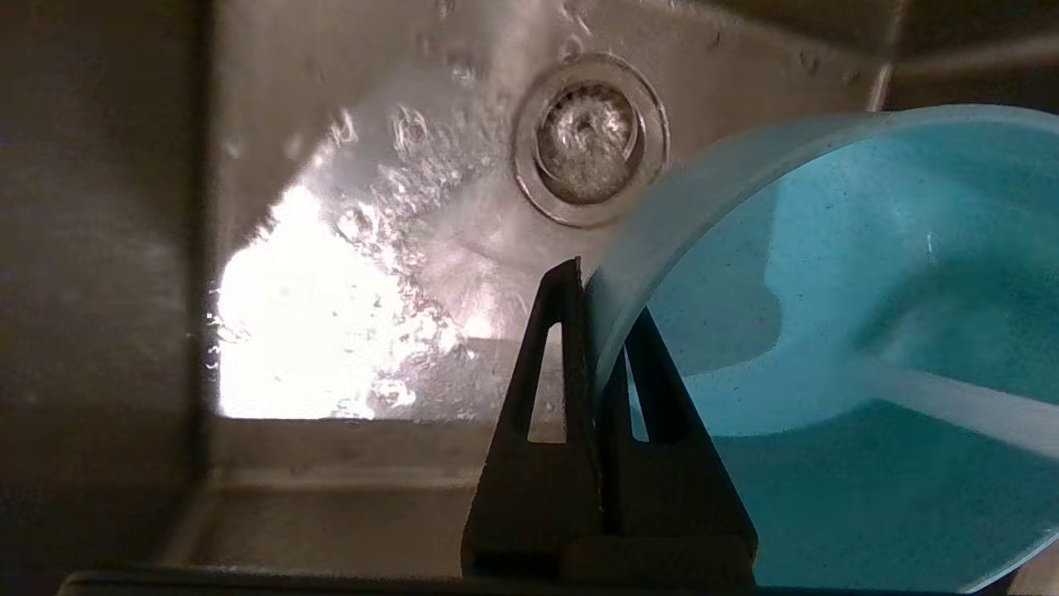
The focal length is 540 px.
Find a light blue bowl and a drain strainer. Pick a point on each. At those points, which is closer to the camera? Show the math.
Light blue bowl: at (836, 257), depth ~ 15.4 cm
Drain strainer: at (590, 129), depth ~ 39.7 cm
Compare the depths: 15.4 < 39.7
Closer to the camera: light blue bowl
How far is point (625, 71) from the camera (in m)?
0.390
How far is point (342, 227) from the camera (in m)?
0.365
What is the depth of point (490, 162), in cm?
38.2
